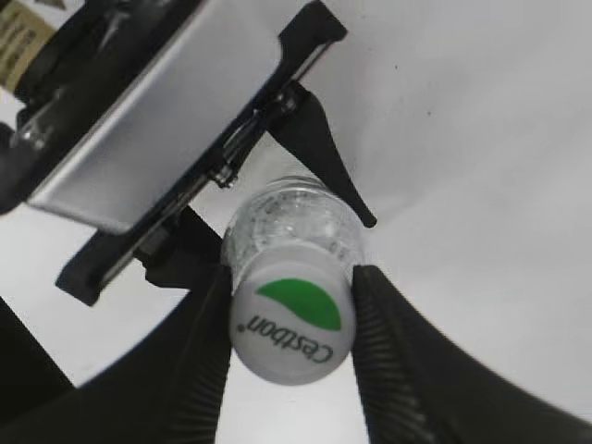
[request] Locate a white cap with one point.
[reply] (x=289, y=319)
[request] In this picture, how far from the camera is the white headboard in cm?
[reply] I don't see the white headboard anywhere in the frame.
